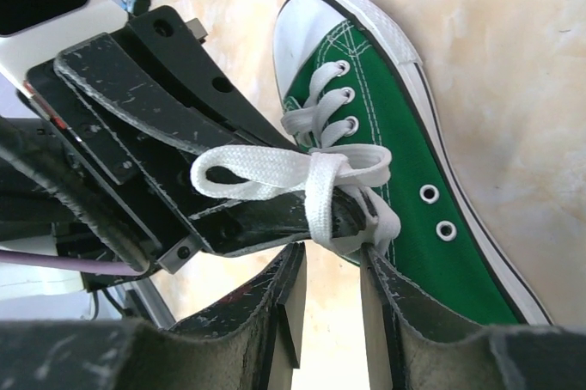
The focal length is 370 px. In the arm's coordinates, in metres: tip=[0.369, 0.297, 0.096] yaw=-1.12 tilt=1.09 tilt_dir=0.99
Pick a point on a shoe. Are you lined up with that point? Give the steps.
Shoe: pixel (354, 88)
Going straight down, the gripper lands at: (431, 235)
Offset right in the picture ≈ -0.013 m
Offset up in the picture ≈ 0.073 m
Picture right, in the arm's axes = (cos(yaw), sin(yaw)) = (cos(-1.12), sin(-1.12)) = (0.436, -0.900)
Picture up, in the arm's axes = (-sin(yaw), cos(yaw)) = (0.900, 0.436)
Move = offset right × picture right + offset up × picture up = -0.013 × (0.436, -0.900) + 0.073 × (0.900, 0.436) = (0.060, 0.044) m
New position = tip + move = (0.369, 0.297) + (0.060, 0.044) = (0.429, 0.341) m
Distance to move = √(0.060² + 0.044²) = 0.074 m
Lined up (within 0.02 m)? 0.074 ≥ 0.02, so no
